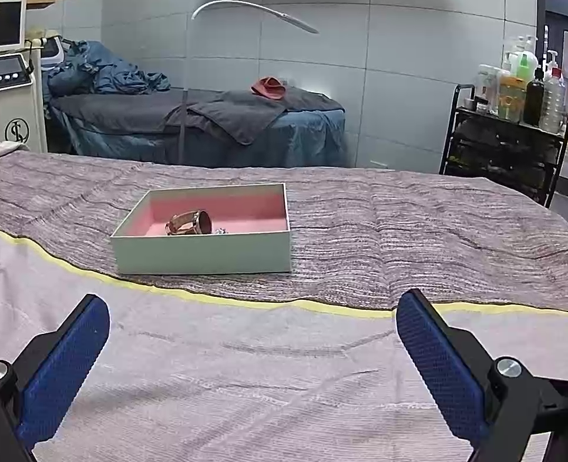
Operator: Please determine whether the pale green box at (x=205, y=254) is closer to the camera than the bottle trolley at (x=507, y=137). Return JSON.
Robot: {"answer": true}
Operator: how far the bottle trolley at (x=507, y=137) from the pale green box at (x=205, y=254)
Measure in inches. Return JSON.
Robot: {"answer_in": 33.6}
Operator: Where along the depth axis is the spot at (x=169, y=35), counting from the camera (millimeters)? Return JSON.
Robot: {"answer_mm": 2015}
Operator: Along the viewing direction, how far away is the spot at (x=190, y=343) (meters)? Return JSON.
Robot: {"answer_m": 0.286}
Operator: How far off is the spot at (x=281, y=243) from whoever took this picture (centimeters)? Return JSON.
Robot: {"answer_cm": 37.2}
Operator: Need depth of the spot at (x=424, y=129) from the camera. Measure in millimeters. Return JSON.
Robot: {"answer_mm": 1399}
